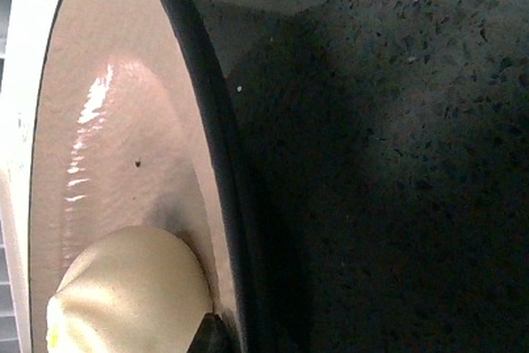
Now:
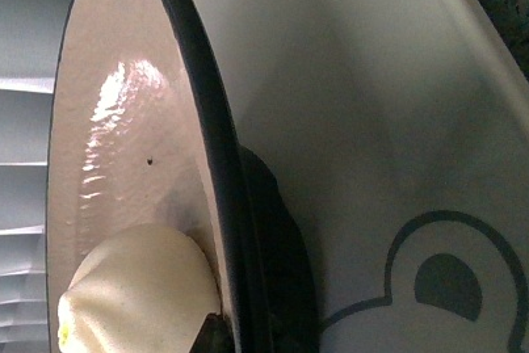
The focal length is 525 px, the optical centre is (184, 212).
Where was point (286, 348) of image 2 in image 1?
on the gripper
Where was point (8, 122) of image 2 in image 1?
out of view
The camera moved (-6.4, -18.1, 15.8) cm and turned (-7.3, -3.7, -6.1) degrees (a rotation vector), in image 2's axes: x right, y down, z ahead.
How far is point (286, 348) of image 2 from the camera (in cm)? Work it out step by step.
Same point in image 1: it moves with the camera, so can't triangulate
Estimated depth ≈ 8.4 cm
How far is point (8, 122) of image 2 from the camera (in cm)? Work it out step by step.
Same point in image 1: out of view, so can't triangulate
Estimated depth ≈ 44.5 cm
